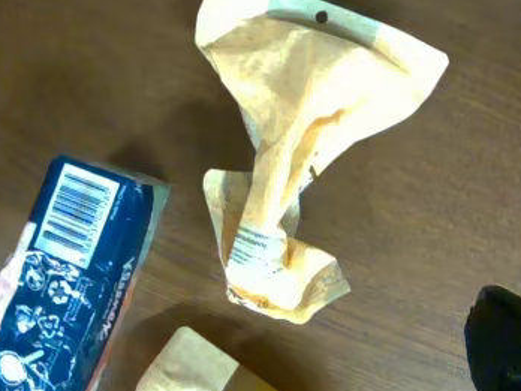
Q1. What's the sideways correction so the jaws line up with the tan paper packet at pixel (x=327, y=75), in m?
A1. Roughly 0.052 meters to the right.

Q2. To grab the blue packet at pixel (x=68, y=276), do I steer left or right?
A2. Left!

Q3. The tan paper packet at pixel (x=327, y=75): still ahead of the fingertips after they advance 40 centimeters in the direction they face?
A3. no

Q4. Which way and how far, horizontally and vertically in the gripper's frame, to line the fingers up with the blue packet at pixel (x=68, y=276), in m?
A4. It's 0.082 meters to the left and 0.093 meters down in the gripper's frame.

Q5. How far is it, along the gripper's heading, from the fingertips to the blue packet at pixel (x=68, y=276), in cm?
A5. Approx. 11.8 centimeters.

